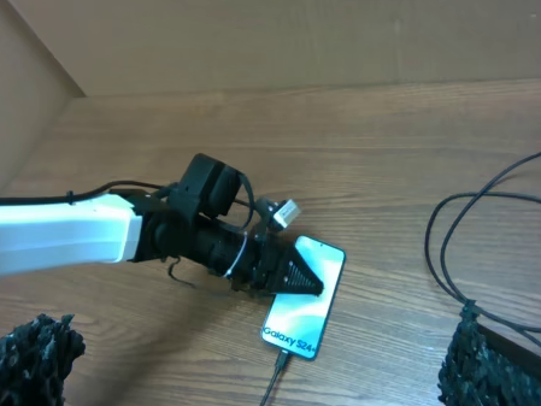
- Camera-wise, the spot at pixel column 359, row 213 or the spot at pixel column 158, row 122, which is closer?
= spot at pixel column 359, row 213
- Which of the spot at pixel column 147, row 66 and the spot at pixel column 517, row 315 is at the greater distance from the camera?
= spot at pixel column 147, row 66
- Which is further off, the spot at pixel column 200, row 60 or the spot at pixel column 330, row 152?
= spot at pixel column 200, row 60
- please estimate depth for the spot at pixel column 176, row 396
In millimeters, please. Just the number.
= 530
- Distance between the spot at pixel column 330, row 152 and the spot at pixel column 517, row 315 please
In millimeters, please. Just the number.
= 365
